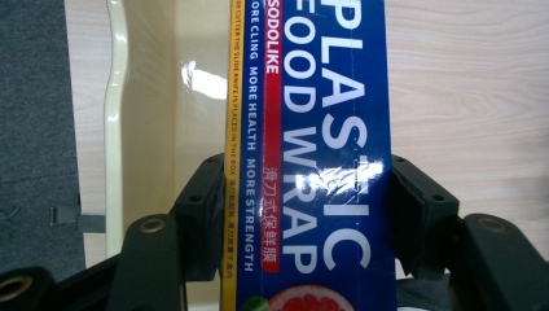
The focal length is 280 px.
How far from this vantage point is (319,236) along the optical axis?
0.279 feet

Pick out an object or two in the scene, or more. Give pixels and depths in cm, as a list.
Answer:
- plastic wrap box (311, 149): 9.0 cm
- bin (117, 117): 17.0 cm

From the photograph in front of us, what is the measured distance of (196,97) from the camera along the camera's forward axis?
12.70 inches

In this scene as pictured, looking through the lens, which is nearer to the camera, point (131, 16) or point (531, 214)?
point (131, 16)

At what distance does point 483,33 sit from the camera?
38.6 centimetres

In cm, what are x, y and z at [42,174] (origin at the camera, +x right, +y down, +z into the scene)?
(-73.3, 5.8, 87.8)

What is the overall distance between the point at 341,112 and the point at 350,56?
20 millimetres

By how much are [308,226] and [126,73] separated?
0.527ft

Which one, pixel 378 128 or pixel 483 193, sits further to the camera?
pixel 483 193

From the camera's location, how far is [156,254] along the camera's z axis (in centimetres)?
5.7

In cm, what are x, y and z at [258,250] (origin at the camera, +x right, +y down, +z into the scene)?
(-0.5, 2.8, 8.3)

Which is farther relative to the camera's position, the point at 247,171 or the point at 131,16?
the point at 131,16

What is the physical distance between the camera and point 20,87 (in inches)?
33.42

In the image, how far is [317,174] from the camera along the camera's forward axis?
88 mm

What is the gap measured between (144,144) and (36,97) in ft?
3.00

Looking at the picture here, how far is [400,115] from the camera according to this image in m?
0.38

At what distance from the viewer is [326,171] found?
3.50 inches

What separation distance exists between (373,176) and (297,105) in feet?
0.11
